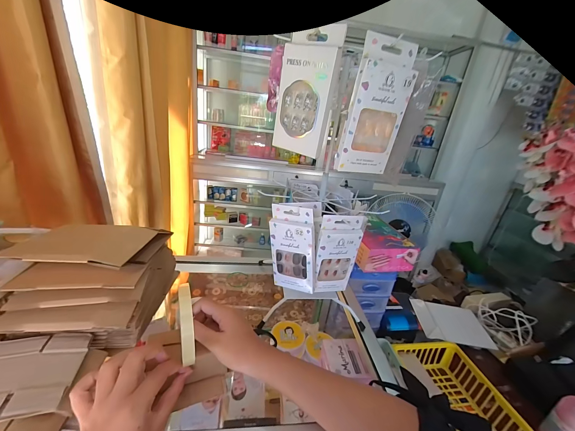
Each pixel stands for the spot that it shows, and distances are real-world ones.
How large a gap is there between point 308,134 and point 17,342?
1.508ft

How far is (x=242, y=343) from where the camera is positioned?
32.3cm

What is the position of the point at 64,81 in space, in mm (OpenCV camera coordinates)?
(-561, -337, 623)

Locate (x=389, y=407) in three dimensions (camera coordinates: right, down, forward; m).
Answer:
(0.117, 0.221, 0.284)

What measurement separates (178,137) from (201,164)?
0.48 m

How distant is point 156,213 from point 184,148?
18.47 inches

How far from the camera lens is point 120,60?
0.86m

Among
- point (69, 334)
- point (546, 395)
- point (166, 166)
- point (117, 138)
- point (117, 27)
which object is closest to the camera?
point (69, 334)

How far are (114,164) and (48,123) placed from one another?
15.95 inches

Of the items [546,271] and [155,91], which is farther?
[155,91]

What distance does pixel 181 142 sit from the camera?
140.9 centimetres

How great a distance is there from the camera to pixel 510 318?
0.75 meters

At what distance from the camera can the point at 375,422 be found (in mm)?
276

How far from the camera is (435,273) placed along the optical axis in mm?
2487

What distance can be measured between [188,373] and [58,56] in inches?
30.56

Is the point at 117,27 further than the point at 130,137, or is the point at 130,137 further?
the point at 130,137

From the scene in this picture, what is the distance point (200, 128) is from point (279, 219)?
1.86 m

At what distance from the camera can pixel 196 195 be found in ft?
6.53

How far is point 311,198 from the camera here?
447mm

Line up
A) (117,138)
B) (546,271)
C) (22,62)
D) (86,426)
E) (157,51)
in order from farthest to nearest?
1. (157,51)
2. (117,138)
3. (546,271)
4. (22,62)
5. (86,426)

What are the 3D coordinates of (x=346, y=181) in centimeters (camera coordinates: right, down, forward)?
(43.4, -25.1, 181.2)

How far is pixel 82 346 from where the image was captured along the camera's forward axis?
0.33 m
